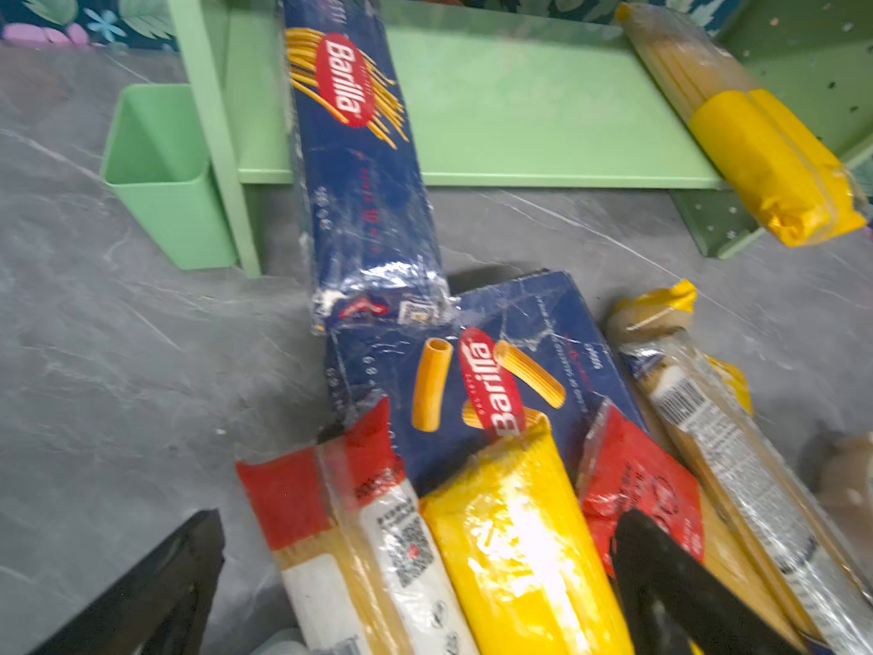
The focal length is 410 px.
On the wrist cam picture, the dark blue spaghetti box seen at (370, 244) is away from where the fingers aim, vertically, by 25 mm up.
To reach the wide Barilla box seen at (516, 364), the hand has to go right.
The horizontal offset in the image from the tool tip to the yellow bag seen at (504, 521) is 47 mm right.
The axial distance from the jaws to the dark blue spaghetti box seen at (370, 244) is 118 mm.
Relative to the jaws, the side-to-side position of the dark blue spaghetti box seen at (370, 244) is 22 mm left.
